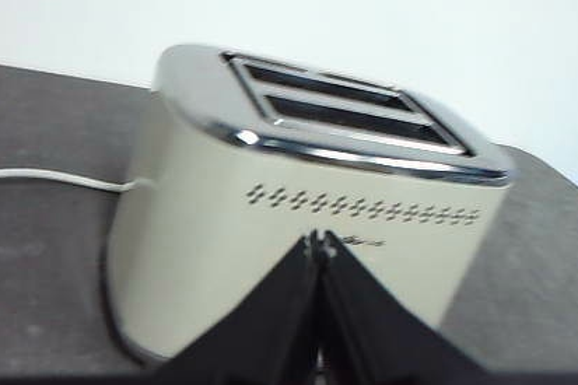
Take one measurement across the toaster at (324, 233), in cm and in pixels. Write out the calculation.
Real size ≈ 23.8 cm
Edge pixels: (129, 190), (468, 265)
Apparent size = √((468 − 129)² + (265 − 190)²) = 347 px
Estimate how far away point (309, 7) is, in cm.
86.7
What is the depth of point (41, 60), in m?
0.749
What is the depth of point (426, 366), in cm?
8.0
